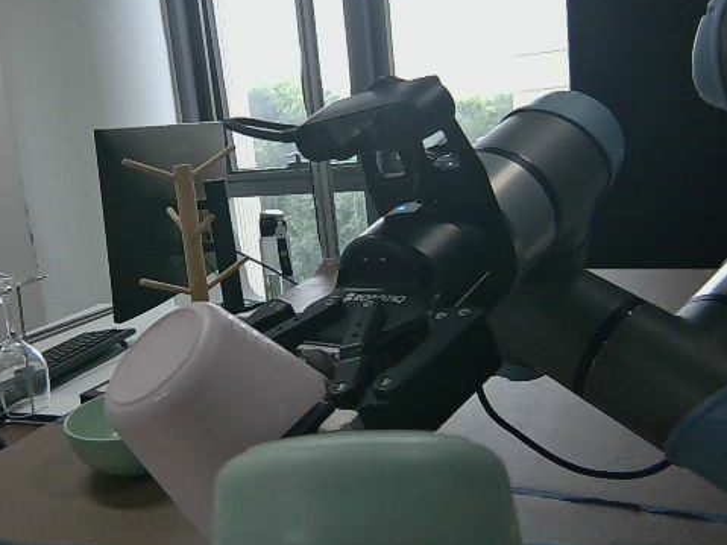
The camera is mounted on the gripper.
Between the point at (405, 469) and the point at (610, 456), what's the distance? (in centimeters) 63.2
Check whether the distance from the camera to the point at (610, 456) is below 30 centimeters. No.
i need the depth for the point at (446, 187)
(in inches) 14.6
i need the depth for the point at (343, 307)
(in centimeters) 36.0
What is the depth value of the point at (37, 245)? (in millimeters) 2569
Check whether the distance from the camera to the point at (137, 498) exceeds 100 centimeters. No.
